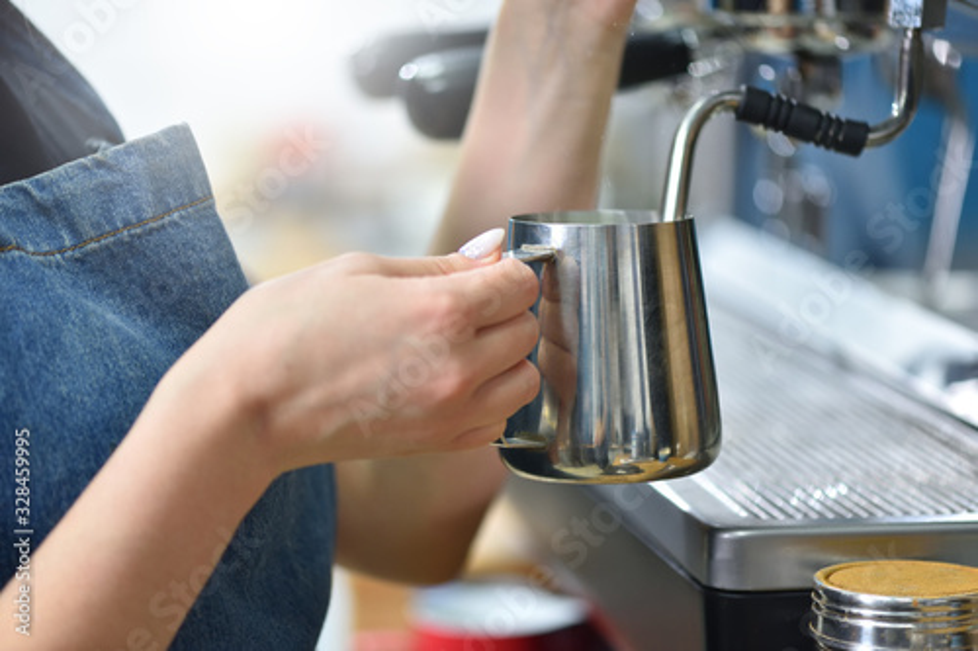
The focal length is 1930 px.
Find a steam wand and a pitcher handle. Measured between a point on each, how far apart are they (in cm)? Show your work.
Steam wand: at (793, 124), depth ≈ 77.7 cm
Pitcher handle: at (527, 257), depth ≈ 67.4 cm
Difference in the image plane ≈ 12.3 cm
Depth difference = 77.7 − 67.4 = 10.3 cm
Straight-line distance = √(difference in the image plane² + depth difference²) = √(12.3² + 10.3²) = 16.0 cm
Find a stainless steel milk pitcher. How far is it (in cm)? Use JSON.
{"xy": [615, 350], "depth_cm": 68.4}
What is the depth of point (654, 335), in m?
0.687
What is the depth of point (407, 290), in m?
0.624
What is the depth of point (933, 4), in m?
0.791
